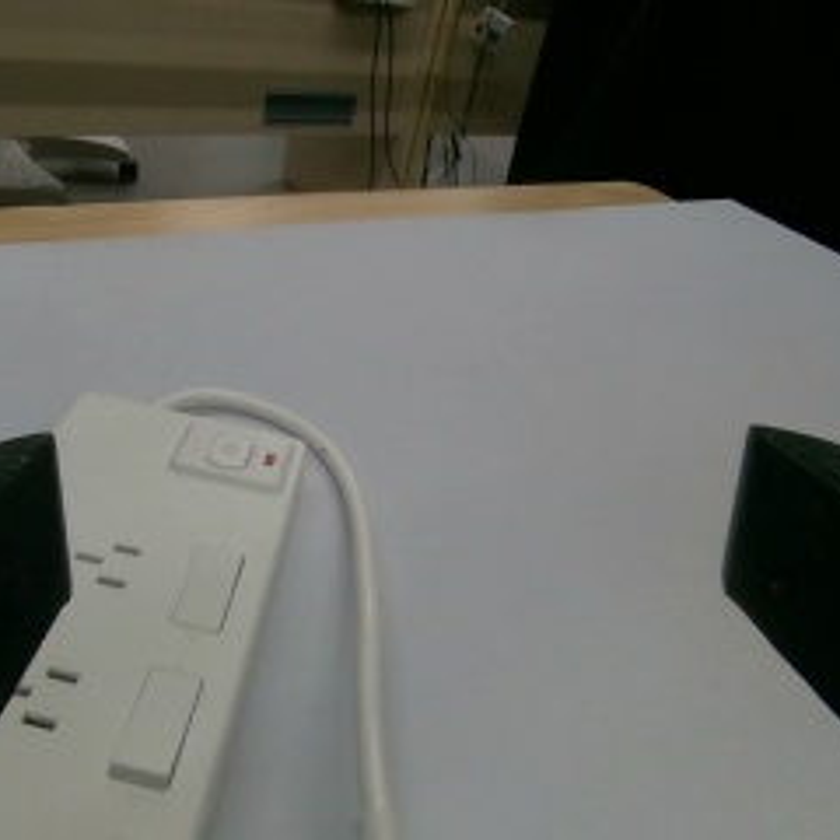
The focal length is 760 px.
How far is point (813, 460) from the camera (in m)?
0.083
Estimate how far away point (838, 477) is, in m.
0.079
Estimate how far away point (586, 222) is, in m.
0.584
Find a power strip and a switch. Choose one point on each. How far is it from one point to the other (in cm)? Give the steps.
Power strip: pixel (99, 757), depth ~ 17.1 cm
Switch: pixel (148, 750), depth ~ 17.2 cm
Difference across the image ~ 1.1 cm
Depth difference = 17.2 - 17.1 = 0.1 cm
Straight-line distance = sqrt(difference across the image**2 + depth difference**2) = sqrt(1.1**2 + 0.1**2) = 1.1 cm
